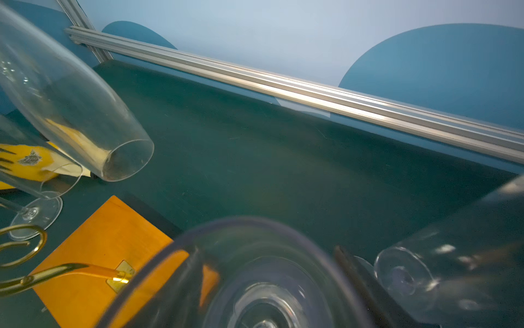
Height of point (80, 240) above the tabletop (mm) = 19
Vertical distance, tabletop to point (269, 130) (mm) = 0
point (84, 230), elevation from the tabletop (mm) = 20
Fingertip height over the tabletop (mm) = 176
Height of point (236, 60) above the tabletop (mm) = 82
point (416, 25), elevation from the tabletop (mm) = 185
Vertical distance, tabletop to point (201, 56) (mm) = 76
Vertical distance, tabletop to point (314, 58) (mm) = 118
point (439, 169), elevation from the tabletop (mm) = 0
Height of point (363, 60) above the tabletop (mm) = 131
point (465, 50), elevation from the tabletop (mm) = 166
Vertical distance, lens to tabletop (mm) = 282
